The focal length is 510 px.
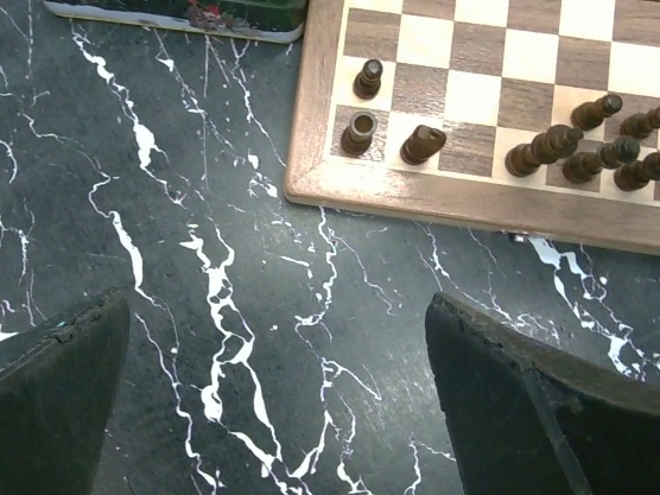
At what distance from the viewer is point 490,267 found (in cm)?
31.7

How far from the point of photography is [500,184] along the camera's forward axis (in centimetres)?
29.7

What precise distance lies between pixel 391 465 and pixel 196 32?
289 millimetres

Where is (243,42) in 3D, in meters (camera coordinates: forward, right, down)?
(0.318, -0.054, -0.129)

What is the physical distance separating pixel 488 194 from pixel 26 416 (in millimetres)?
260

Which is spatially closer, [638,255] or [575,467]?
[575,467]

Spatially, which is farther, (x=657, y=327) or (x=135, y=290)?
(x=657, y=327)

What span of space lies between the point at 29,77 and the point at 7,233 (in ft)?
0.33

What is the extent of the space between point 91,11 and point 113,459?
0.27 m

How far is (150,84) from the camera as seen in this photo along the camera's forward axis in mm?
310

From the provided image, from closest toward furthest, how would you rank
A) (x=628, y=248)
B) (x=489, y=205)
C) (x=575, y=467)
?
(x=575, y=467)
(x=489, y=205)
(x=628, y=248)

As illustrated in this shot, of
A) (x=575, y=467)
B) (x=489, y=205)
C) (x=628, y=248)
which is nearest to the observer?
(x=575, y=467)

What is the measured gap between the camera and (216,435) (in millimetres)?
296

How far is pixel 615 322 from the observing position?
12.61 inches

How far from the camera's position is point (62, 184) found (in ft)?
0.99

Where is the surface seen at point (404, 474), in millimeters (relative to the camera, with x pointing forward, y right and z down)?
(303, 42, 131)

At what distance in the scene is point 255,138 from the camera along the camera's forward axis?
313mm

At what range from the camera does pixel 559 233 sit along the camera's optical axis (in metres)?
0.30

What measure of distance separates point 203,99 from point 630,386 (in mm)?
283

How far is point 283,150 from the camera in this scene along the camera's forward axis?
12.34 inches

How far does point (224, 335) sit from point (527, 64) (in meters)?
0.24

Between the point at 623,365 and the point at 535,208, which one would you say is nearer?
the point at 535,208

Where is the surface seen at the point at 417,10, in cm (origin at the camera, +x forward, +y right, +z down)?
(30.1, 5.0, -13.8)
